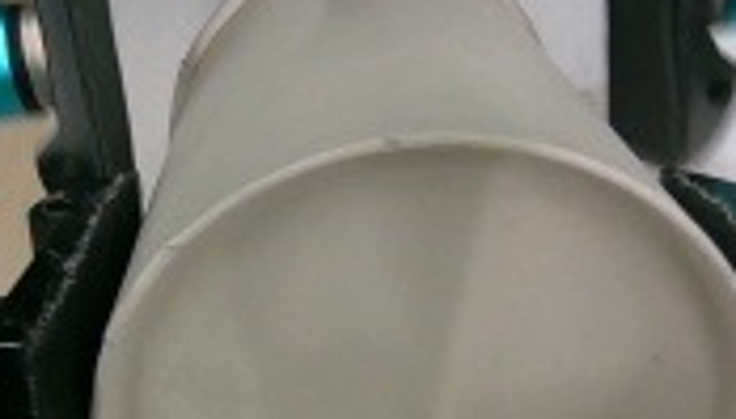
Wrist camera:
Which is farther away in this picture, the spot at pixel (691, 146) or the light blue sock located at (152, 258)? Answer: no light blue sock in this image
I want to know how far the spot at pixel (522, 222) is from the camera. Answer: 69 mm
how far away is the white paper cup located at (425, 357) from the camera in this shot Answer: 71 mm
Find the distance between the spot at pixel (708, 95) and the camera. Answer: 127 mm
